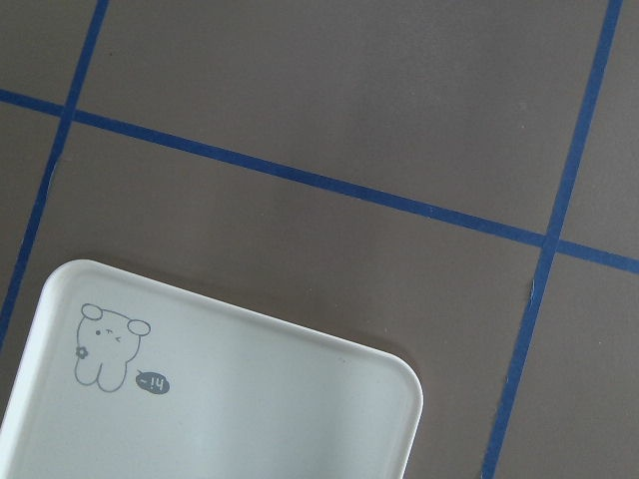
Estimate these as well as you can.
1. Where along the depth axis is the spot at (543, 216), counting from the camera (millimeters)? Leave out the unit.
355
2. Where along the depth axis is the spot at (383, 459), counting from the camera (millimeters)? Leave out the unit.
354
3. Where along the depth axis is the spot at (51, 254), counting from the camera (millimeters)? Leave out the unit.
383
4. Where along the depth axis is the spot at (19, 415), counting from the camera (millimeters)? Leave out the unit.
371
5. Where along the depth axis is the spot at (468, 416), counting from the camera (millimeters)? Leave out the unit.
353
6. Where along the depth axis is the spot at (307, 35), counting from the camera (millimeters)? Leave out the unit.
375
